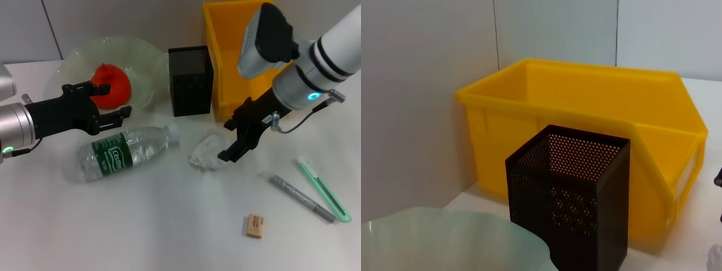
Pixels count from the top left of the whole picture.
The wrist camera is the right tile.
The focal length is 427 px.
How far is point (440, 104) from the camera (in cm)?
42.7
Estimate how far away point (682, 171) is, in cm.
38.2
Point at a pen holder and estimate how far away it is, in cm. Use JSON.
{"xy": [567, 200], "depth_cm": 29.3}
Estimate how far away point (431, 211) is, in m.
0.350
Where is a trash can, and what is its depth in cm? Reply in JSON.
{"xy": [592, 116], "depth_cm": 35.0}
